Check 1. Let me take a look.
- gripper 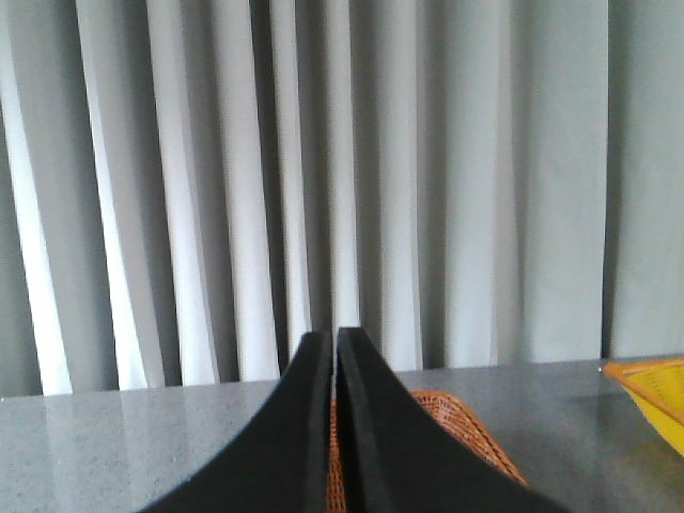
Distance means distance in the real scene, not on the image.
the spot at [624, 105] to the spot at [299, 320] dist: 568 millimetres
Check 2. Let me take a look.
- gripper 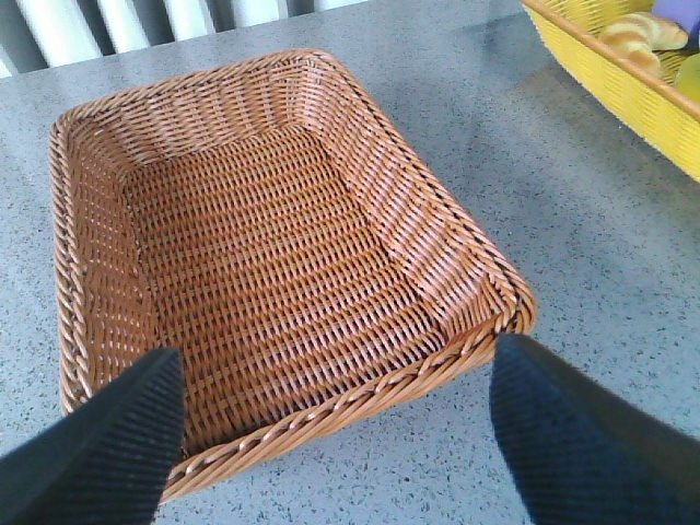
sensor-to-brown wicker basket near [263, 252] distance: 394 millimetres
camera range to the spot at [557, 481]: 84 millimetres
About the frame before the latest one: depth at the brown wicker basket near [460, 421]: 578 millimetres
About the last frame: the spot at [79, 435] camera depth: 77 millimetres
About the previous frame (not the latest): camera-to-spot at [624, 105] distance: 753 millimetres
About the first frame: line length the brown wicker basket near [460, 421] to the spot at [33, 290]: 614 millimetres
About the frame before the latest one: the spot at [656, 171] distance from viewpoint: 759 millimetres
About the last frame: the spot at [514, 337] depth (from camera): 105 millimetres
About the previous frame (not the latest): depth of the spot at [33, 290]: 761 millimetres
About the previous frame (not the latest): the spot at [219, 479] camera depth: 64 millimetres
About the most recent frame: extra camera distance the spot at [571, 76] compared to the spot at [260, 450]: 316 millimetres
